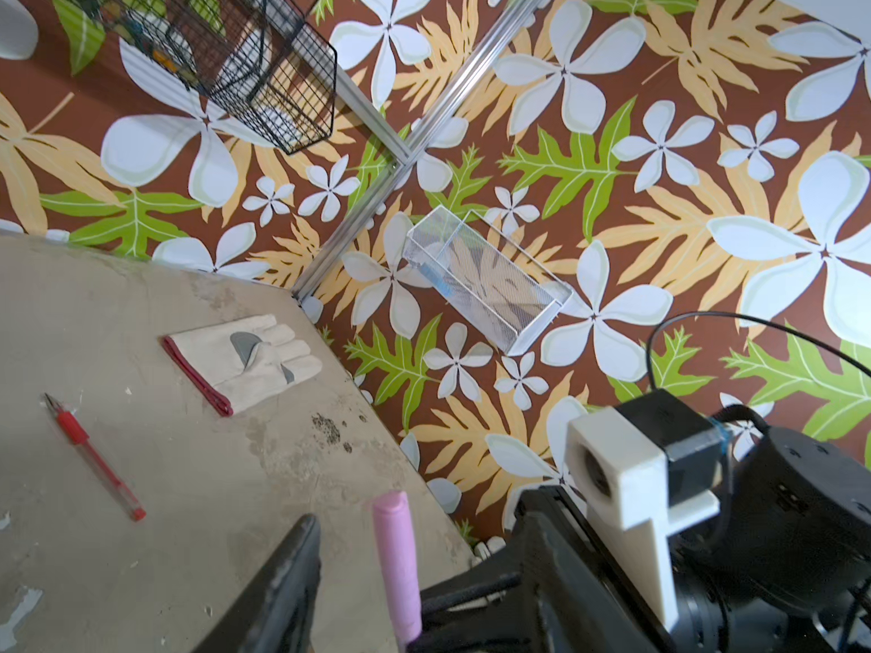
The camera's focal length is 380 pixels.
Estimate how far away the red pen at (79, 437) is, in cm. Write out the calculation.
Physical size ≈ 13.9 cm
Edge pixels: (45, 393), (142, 519)
Size in the image = √((142 − 45)² + (519 − 393)²) = 159 px
Distance from the camera = focal length × physical size ÷ size in the image = 380 × 13.9 ÷ 159 = 33.2 cm
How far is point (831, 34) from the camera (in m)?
0.56
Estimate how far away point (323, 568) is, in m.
0.42
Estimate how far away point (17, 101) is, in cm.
39.4
